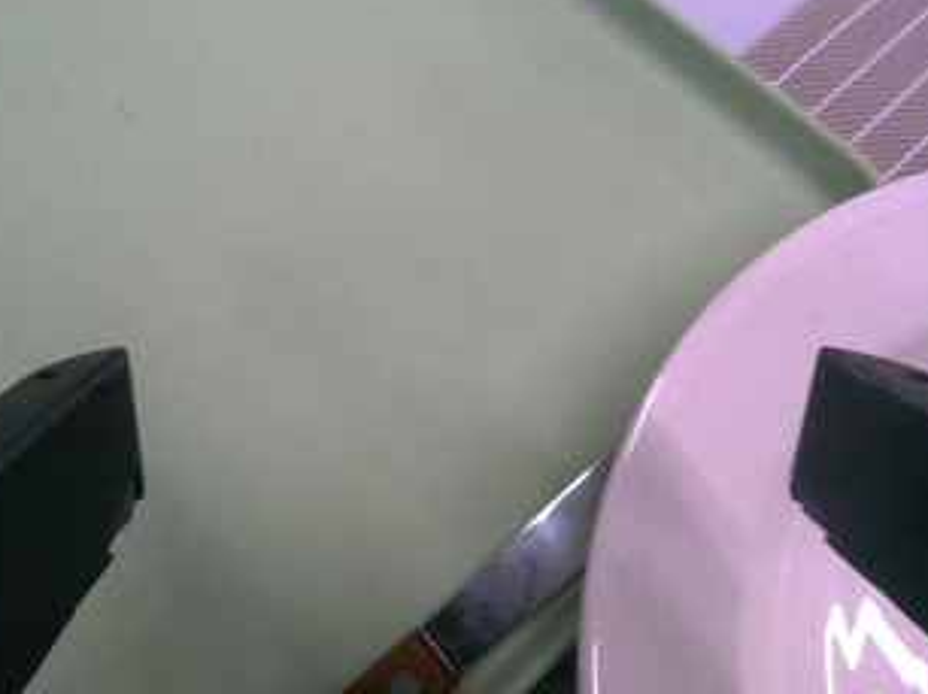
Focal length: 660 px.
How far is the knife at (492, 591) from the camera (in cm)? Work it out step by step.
Real size ≈ 1.3 cm
Edge pixels: (476, 573), (519, 620)
Apparent size = √((519 − 476)² + (620 − 573)²) = 64 px
Distance from the camera = focal length × real size / apparent size = 660 × 1.3 / 64 = 13.4 cm
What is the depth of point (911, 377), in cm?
8.0
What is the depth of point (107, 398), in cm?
8.2
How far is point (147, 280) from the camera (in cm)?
17.6
